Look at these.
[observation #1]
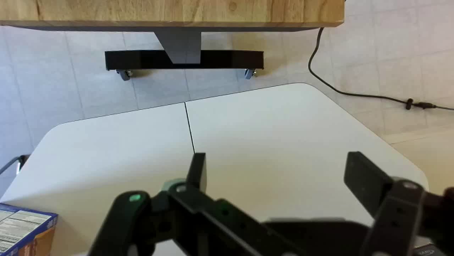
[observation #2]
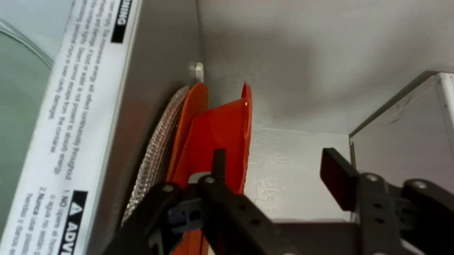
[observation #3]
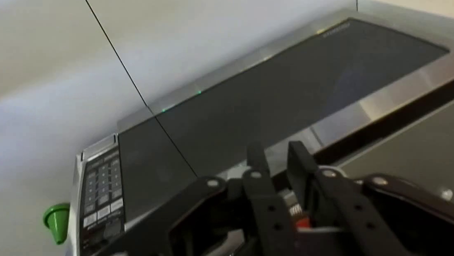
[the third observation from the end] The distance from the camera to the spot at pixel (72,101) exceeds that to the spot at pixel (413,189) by 114.4 cm.
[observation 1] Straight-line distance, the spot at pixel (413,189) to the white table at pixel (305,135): 38.3 cm.
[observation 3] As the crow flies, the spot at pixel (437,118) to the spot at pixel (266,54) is 28.4 cm.
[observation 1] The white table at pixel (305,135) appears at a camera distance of 49.0 cm.
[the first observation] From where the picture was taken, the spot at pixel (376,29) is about 142.9 cm away.
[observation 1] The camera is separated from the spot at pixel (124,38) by 125.8 cm.
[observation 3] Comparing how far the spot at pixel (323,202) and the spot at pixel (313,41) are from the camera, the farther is the spot at pixel (313,41).
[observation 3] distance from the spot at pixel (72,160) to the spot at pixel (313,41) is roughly 48.9 cm
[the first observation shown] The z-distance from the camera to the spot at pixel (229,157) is 48.0 cm.
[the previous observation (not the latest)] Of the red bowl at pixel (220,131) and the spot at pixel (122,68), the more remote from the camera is the red bowl at pixel (220,131).
